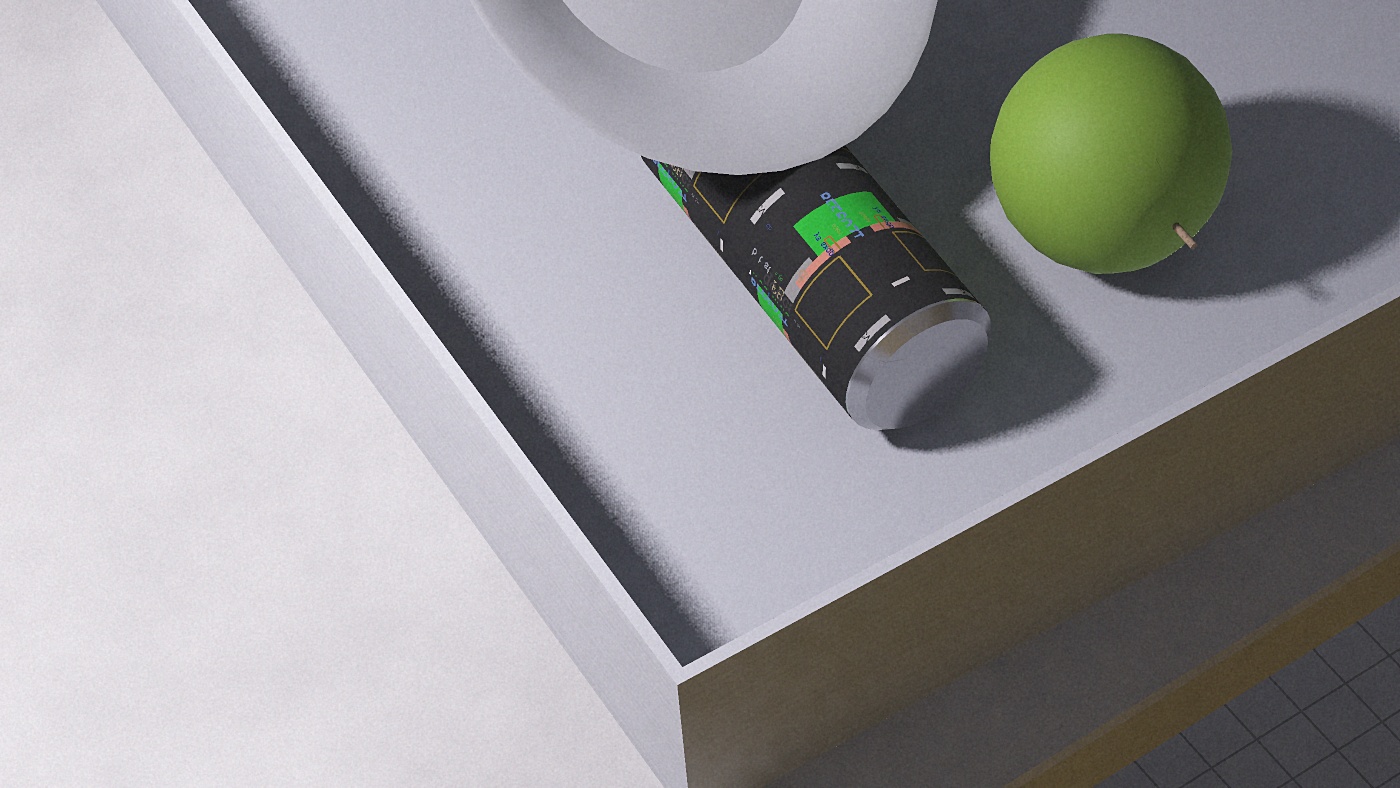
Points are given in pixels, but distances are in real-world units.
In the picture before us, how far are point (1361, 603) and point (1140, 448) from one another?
11.3cm

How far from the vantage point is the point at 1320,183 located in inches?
53.89

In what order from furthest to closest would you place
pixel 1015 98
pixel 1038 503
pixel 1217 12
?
pixel 1217 12 > pixel 1015 98 > pixel 1038 503

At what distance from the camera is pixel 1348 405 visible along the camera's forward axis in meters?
1.28

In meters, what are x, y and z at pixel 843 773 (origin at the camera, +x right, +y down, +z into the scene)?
(0.042, 0.112, 1.246)

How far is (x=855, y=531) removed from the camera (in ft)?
4.25

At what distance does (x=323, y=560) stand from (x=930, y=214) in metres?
0.23

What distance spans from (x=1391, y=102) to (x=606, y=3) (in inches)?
10.55

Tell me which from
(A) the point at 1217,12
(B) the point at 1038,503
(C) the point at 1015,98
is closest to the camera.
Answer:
(B) the point at 1038,503

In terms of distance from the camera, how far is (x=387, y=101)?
1412 mm

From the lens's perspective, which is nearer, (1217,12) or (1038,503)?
(1038,503)

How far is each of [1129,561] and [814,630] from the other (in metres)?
0.12

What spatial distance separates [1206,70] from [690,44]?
7.35 inches

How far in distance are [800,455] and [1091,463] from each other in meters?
0.13

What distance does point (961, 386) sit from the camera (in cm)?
131.2

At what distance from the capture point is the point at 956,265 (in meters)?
1.36

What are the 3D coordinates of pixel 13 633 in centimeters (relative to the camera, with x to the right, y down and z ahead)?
(-21.0, 7.3, 129.2)

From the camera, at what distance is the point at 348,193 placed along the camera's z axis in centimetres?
138.8

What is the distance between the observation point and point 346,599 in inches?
50.91

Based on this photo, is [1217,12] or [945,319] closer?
[945,319]

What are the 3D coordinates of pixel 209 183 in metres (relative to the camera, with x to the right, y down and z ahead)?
(-0.163, -0.070, 1.398)

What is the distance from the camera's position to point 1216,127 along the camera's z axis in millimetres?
1311
